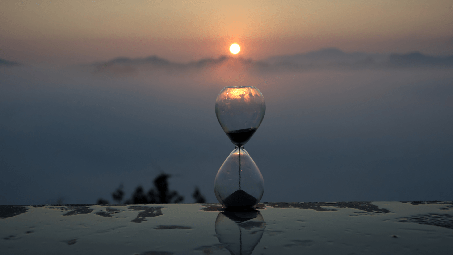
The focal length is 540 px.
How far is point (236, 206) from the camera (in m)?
0.682
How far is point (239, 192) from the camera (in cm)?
66.6
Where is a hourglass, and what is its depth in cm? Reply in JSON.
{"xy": [239, 162], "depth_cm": 66.8}
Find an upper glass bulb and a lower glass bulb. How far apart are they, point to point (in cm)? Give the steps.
Upper glass bulb: pixel (240, 112), depth ≈ 64.4 cm
Lower glass bulb: pixel (238, 181), depth ≈ 66.1 cm
Gap across the image ≈ 8.4 cm
Depth gap = 66.1 - 64.4 = 1.7 cm
Distance = √(gap across the image² + depth gap²) = √(8.4² + 1.7²) = 8.6 cm
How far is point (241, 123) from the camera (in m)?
0.649
